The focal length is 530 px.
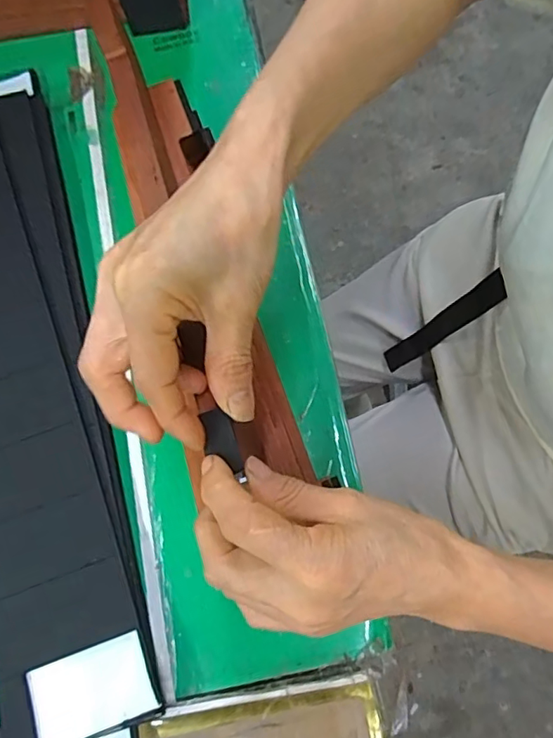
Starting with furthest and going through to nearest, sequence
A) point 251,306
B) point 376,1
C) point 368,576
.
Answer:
point 376,1 → point 251,306 → point 368,576

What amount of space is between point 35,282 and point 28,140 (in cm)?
13.5

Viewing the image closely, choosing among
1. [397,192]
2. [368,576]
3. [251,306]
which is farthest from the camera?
[397,192]

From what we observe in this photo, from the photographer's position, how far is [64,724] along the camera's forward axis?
31.4 cm

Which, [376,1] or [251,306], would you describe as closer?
[251,306]

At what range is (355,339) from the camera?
0.594 m

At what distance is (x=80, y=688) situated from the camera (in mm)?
320

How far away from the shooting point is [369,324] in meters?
0.581

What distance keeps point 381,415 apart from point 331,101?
0.354 metres

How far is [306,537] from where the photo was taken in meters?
0.201

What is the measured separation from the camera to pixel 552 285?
0.800 feet

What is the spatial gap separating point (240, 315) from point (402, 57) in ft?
0.538

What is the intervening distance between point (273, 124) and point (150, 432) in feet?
0.456

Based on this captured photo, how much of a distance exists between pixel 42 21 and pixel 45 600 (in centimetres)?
49.5

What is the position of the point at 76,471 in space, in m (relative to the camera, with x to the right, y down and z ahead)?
(-0.136, 0.076, 0.374)

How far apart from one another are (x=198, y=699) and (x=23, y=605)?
5.15 inches

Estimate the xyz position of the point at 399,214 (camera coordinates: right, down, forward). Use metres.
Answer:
(0.290, -0.338, 1.240)

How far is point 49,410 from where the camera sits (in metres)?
0.385

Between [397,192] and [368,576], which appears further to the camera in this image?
[397,192]

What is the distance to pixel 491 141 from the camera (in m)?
1.240

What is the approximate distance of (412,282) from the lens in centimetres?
54.6

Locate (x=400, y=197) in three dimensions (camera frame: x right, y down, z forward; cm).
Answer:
(29.2, -37.3, 124.1)
